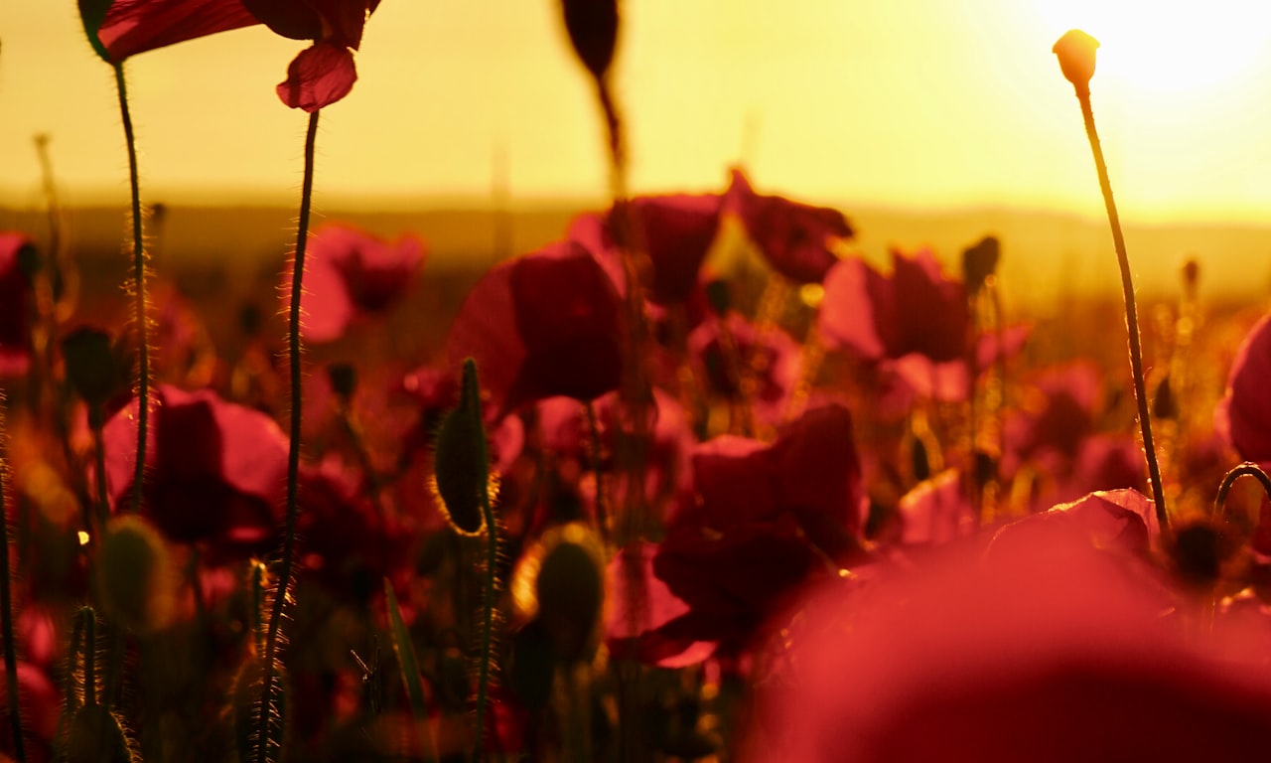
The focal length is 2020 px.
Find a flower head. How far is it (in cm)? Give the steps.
Location: (353, 277)
Edge pixels: (304, 312), (417, 236)
Apparent span = sqrt((417 - 304)**2 + (312 - 236)**2) = 136 px
Real span ~ 5.9 cm
Distance = focal length * real span / apparent span = 2020 * 5.9 / 136 = 87.6 cm
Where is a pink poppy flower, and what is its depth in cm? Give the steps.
Location: (203, 469)
Edge pixels: (109, 418), (280, 513)
Apparent span = sqrt((280 - 109)**2 + (513 - 418)**2) = 196 px
Real span ~ 5.2 cm
Distance = focal length * real span / apparent span = 2020 * 5.2 / 196 = 53.6 cm
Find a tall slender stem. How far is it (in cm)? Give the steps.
Location: (137, 299)
Edge pixels: (118, 63), (137, 509)
Apparent span = sqrt((137 - 118)**2 + (509 - 63)**2) = 446 px
Real span ~ 9.1 cm
Distance = focal length * real span / apparent span = 2020 * 9.1 / 446 = 41.2 cm
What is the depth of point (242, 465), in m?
0.543
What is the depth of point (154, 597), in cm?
36.3
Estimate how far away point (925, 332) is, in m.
0.647
